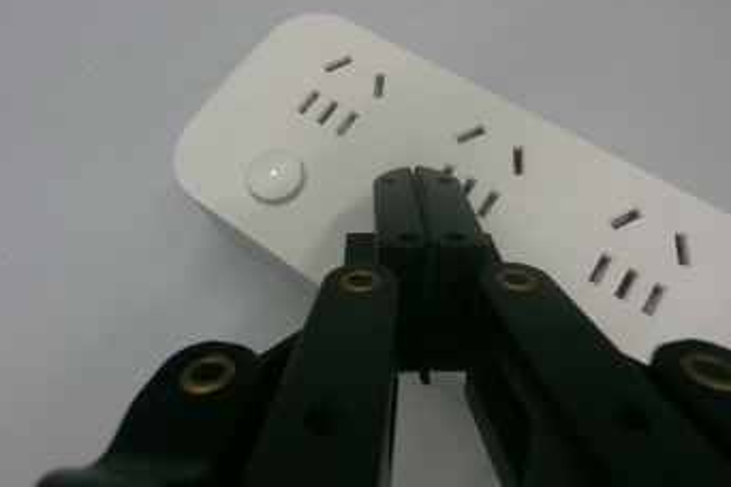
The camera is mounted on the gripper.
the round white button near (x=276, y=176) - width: 1.4 centimetres
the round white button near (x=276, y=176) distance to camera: 11.8 centimetres
